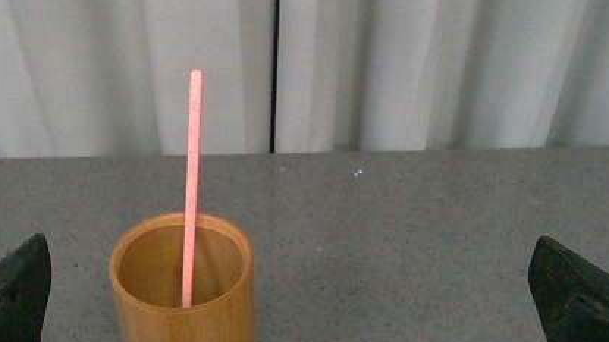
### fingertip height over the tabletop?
around 11.5 in

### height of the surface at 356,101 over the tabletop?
around 1.5 in

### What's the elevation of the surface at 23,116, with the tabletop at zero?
around 2.1 in

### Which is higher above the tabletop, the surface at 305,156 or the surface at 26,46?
the surface at 26,46

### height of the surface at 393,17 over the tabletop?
around 5.9 in

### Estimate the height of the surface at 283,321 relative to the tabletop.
around 0.0 in

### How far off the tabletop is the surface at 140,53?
around 4.3 in

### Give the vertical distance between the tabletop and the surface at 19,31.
around 6.1 in

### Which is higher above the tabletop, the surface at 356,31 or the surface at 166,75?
the surface at 356,31

